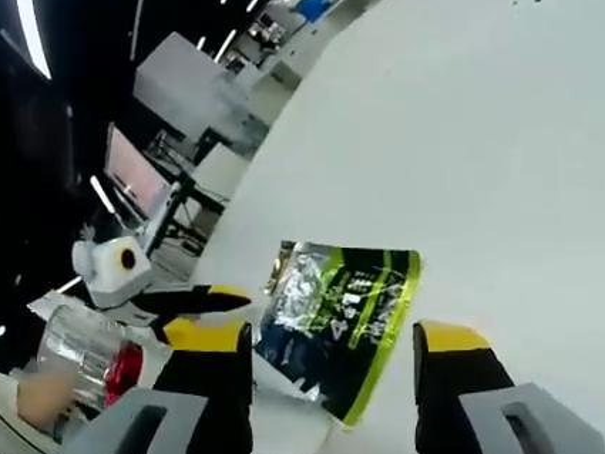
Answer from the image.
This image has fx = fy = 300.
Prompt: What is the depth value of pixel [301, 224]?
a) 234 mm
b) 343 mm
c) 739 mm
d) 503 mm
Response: b

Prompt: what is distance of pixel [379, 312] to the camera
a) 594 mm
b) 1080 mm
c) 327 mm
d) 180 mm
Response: d

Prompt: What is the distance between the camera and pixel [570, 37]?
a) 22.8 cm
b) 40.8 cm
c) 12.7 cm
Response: c

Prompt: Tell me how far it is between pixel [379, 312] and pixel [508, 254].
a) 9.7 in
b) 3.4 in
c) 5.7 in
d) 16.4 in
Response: b

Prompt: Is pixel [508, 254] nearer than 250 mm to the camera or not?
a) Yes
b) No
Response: a

